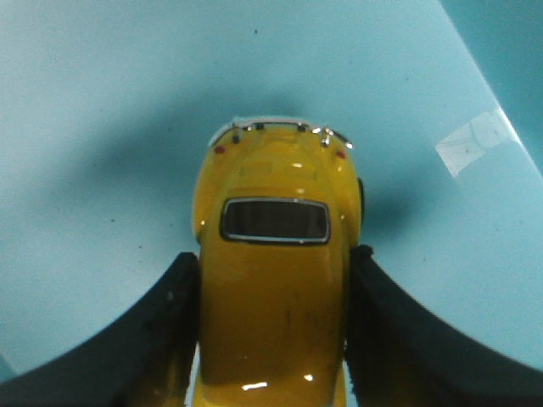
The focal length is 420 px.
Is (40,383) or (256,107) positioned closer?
(40,383)

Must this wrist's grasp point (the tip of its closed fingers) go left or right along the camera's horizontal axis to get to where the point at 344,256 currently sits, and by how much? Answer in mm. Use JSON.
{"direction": "right", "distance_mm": 19}

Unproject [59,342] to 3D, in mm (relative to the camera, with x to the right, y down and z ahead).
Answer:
(-81, 59, 162)

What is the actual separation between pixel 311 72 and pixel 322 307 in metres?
0.091

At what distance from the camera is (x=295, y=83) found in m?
0.156

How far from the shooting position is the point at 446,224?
165mm

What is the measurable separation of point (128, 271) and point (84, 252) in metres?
0.018

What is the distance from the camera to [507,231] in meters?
0.166

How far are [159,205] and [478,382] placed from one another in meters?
0.125

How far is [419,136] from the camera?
0.159 meters

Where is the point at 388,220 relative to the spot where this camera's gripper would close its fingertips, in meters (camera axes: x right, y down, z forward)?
(0.046, -0.020, 0.047)

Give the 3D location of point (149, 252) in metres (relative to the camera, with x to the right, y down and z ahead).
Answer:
(-0.047, 0.025, 0.161)

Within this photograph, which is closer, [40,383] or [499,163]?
[40,383]

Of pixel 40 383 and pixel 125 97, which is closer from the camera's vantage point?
pixel 40 383

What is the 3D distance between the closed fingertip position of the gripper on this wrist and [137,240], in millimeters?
68

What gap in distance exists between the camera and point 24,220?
0.158m

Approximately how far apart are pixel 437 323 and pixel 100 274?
126 millimetres

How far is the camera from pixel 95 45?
0.498ft

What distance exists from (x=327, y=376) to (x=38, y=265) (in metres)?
0.119

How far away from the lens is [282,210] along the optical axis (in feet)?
0.330

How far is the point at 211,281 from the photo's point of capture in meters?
0.098

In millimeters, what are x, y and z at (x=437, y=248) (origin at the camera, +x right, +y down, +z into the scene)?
(65, 24, 166)

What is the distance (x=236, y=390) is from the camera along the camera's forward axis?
96 millimetres

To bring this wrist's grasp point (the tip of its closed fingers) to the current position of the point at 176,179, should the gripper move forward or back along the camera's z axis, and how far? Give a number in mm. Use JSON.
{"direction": "forward", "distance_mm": 42}

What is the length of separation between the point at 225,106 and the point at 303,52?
3.5 centimetres
